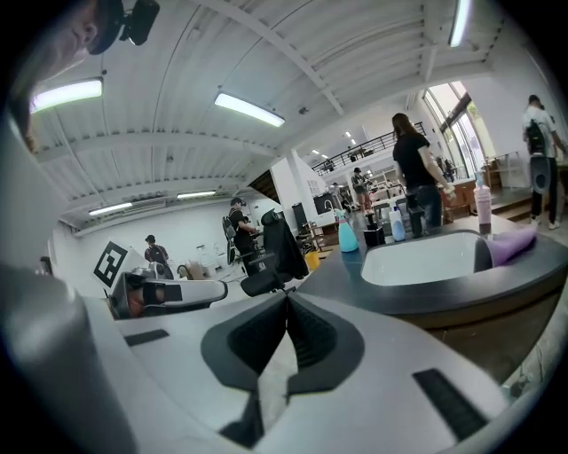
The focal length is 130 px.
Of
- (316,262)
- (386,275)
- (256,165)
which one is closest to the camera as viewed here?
(386,275)

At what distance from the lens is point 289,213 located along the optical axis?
3955 mm

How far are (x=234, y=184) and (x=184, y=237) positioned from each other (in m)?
2.529

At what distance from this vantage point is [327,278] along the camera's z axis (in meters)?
0.416

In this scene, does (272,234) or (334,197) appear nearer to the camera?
(272,234)

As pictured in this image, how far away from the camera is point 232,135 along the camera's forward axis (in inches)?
87.82

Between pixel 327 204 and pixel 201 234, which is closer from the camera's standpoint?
pixel 327 204

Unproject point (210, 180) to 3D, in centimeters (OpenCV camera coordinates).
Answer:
(-222.4, -137.4, 354.9)

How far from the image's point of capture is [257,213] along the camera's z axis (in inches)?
204.97

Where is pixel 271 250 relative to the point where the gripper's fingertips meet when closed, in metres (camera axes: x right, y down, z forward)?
(-0.168, 0.228, 1.455)

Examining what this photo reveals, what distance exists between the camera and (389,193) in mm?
2030

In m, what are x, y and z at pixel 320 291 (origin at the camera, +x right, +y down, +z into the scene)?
(0.100, 0.186, 0.357)

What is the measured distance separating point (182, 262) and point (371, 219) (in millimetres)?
5145

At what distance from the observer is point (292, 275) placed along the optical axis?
1355 millimetres

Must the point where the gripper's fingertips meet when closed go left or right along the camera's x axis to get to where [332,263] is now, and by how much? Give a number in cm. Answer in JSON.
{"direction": "right", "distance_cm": 19.5}

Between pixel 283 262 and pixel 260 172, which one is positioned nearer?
pixel 283 262

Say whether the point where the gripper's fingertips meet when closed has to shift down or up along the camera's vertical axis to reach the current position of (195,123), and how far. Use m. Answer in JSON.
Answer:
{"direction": "up", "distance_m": 1.696}

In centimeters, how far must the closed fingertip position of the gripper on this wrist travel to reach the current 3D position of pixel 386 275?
38.6

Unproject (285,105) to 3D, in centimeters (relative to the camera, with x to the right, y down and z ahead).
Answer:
(-1.1, -211.3, 187.1)

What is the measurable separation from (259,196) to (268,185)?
674 mm

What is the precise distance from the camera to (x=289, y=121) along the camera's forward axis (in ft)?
7.601

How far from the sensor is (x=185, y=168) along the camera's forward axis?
101.72 inches

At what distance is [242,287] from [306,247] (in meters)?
2.147

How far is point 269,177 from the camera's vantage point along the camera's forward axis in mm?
4532

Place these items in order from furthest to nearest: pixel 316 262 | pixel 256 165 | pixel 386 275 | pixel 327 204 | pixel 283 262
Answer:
pixel 256 165, pixel 327 204, pixel 316 262, pixel 283 262, pixel 386 275

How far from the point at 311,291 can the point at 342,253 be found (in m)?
0.300

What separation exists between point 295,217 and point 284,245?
2605 mm
